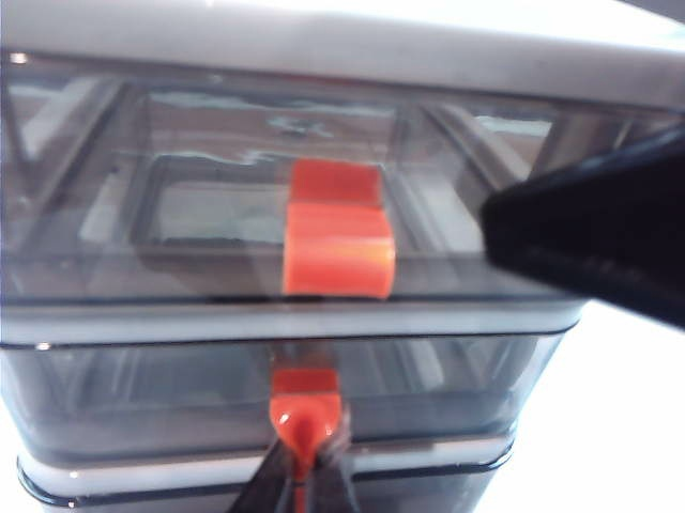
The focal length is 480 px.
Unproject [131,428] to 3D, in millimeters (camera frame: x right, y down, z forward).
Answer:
(-46, 35, 101)

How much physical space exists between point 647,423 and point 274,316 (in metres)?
0.207

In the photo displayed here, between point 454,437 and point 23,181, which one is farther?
point 454,437

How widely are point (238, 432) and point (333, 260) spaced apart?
5.2 cm

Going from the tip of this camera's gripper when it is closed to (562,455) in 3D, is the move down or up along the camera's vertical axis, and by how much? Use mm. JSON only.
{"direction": "down", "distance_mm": 44}

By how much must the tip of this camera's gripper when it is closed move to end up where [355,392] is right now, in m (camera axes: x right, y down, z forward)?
(0.010, -0.009, 0.009)

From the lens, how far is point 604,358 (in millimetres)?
252

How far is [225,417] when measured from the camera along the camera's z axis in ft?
0.336

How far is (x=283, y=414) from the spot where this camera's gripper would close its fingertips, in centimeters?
0.8

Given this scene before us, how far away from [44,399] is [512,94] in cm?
10.2

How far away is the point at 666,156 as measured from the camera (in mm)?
65

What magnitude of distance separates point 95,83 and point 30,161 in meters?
0.016

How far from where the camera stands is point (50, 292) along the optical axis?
82 millimetres

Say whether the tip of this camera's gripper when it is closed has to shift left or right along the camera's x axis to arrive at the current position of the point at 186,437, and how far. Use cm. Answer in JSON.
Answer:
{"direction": "left", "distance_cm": 2.6}

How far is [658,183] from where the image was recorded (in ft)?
0.219

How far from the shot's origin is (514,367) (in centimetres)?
10.7

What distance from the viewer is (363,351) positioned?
9.8 cm

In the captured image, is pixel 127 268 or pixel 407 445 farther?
pixel 407 445

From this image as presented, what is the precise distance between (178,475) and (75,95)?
0.264 ft

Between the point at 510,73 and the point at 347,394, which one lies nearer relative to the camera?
the point at 510,73

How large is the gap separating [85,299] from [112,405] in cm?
2.7

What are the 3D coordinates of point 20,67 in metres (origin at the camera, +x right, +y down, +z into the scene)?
(-0.042, -0.024, 0.062)

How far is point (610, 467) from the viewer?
0.653ft

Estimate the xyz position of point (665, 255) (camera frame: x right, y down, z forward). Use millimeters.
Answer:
(43, 0, 67)

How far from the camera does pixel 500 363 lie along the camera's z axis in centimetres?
10.6
